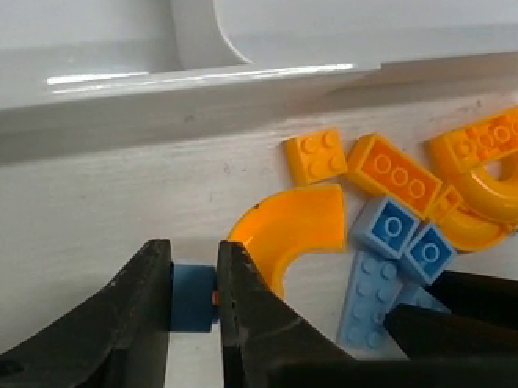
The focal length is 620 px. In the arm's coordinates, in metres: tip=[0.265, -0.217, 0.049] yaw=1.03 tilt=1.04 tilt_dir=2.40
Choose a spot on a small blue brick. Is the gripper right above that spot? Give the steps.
Small blue brick: at (193, 292)
Going straight down, the gripper lands at: (204, 254)
Error right in the picture ~ -0.004 m
Error up in the picture ~ -0.008 m
Picture right, in the arm's axes = (cos(yaw), sin(yaw)) = (cos(1.03), sin(1.03)) = (0.515, 0.857)
Picture up, in the arm's axes = (-sin(yaw), cos(yaw)) = (-0.857, 0.515)
Move = error right * picture right + error up * picture up = -0.004 * (0.515, 0.857) + (-0.008) * (-0.857, 0.515) = (0.005, -0.008) m
Goal = tip + move = (0.265, -0.217) + (0.005, -0.008) = (0.270, -0.225) m
Length of the move = sqrt(0.005**2 + (-0.008)**2) = 0.009 m
Lined up (within 0.02 m)? 0.009 < 0.02, so yes
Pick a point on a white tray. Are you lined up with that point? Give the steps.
White tray: at (83, 93)
Going straight down, the gripper lands at: (204, 254)
Error right in the picture ~ -0.029 m
Error up in the picture ~ 0.037 m
Picture right, in the arm's axes = (cos(yaw), sin(yaw)) = (cos(1.03), sin(1.03)) = (0.515, 0.857)
Picture up, in the arm's axes = (-sin(yaw), cos(yaw)) = (-0.857, 0.515)
Move = error right * picture right + error up * picture up = -0.029 * (0.515, 0.857) + 0.037 * (-0.857, 0.515) = (-0.047, -0.006) m
Goal = tip + move = (0.265, -0.217) + (-0.047, -0.006) = (0.218, -0.223) m
Length of the move = sqrt((-0.047)**2 + (-0.006)**2) = 0.047 m
Lined up (within 0.02 m)? 0.047 >= 0.02, so no
